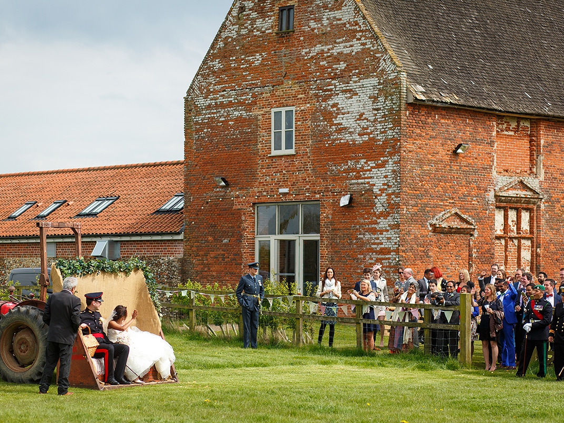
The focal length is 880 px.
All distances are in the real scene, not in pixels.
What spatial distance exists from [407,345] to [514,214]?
890 centimetres

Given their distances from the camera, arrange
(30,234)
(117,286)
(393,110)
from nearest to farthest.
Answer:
(117,286) → (393,110) → (30,234)

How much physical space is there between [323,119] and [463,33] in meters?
5.26

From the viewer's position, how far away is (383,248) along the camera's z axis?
73.5 ft

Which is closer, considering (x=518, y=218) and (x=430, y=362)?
(x=430, y=362)

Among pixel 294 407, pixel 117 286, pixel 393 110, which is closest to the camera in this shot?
pixel 294 407

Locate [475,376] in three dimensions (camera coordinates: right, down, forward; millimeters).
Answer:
(3190, 2716, 14521)

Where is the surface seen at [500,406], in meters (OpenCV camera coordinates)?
(2.81, 2.51, 11.36)

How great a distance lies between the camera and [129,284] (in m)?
14.5

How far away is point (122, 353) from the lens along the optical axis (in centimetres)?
1280

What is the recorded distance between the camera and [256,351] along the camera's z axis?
17454 mm

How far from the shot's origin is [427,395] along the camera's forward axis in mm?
12084

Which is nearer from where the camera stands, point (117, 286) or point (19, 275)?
point (117, 286)

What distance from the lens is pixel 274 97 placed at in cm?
2466

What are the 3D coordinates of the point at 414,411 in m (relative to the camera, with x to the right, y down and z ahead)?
(1.64, 2.47, 10.90)

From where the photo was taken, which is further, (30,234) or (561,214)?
(30,234)

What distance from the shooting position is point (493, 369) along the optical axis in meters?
15.2

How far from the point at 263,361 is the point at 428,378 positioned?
3122mm

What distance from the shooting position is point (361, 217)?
22.9m

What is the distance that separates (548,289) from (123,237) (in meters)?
16.5

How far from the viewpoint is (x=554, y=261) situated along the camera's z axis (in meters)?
24.9

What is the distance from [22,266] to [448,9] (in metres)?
16.6

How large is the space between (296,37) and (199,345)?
990cm
